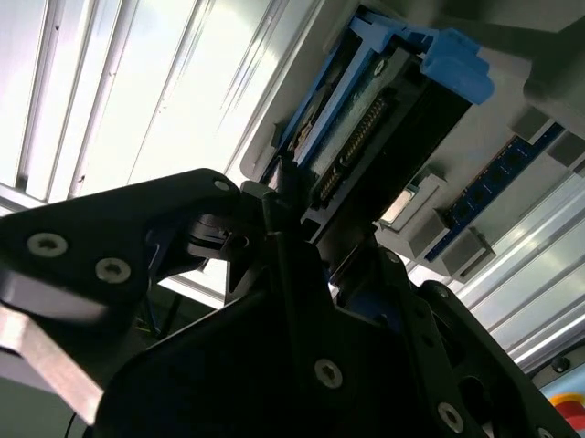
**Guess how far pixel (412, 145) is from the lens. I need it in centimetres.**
10.0 centimetres

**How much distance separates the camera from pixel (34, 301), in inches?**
2.4 inches

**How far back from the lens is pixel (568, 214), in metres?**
0.287 metres

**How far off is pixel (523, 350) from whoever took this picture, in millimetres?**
376 millimetres

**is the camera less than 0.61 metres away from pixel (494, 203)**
Yep

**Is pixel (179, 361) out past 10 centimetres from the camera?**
Nope

